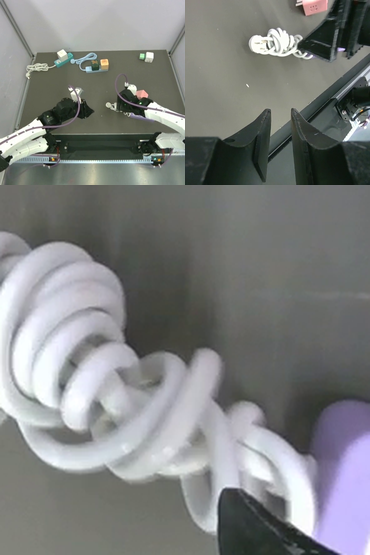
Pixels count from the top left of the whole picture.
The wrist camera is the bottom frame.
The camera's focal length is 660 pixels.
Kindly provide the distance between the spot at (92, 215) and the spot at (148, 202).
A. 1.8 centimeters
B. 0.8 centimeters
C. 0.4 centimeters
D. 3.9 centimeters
A
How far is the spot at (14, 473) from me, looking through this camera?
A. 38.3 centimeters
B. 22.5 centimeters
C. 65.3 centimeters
B
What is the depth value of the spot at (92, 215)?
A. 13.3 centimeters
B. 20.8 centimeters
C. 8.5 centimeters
B
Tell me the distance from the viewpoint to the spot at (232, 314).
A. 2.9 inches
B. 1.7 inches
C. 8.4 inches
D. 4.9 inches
C
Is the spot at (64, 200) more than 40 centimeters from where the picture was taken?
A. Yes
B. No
B
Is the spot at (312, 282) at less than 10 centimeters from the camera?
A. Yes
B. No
B
